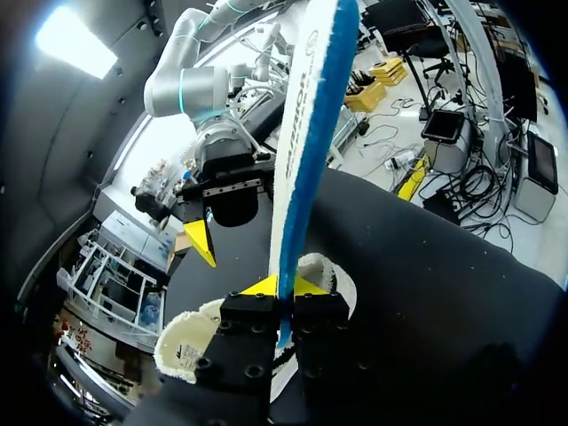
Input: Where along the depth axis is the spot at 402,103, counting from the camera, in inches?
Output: 56.9 in
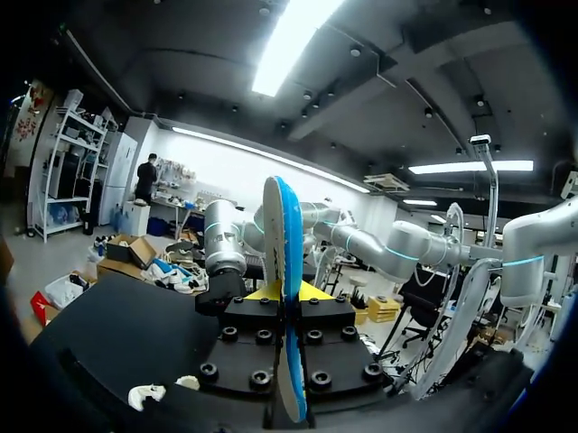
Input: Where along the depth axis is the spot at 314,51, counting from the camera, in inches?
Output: 77.7 in
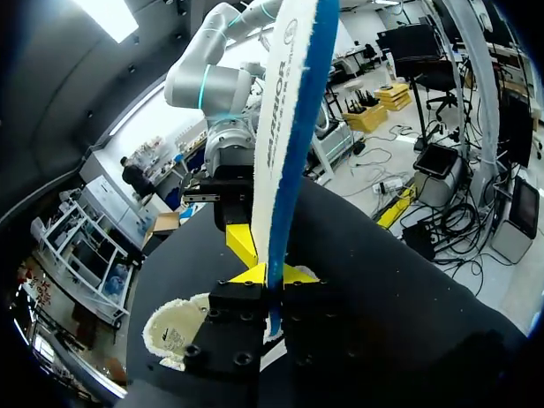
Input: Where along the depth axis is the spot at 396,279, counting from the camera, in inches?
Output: 6.3 in
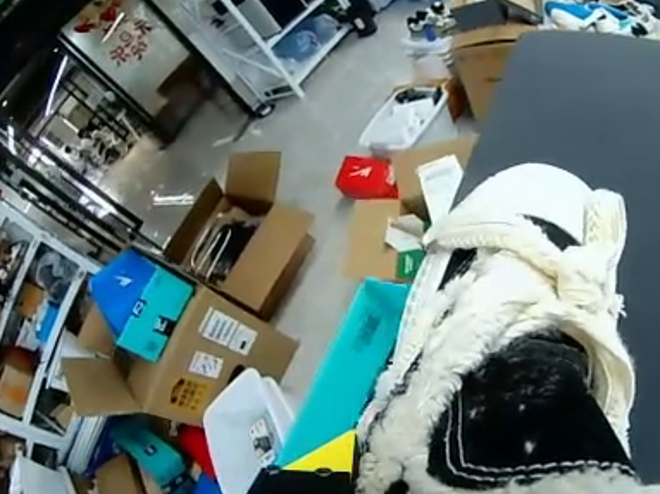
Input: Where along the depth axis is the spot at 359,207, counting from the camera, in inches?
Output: 47.8 in
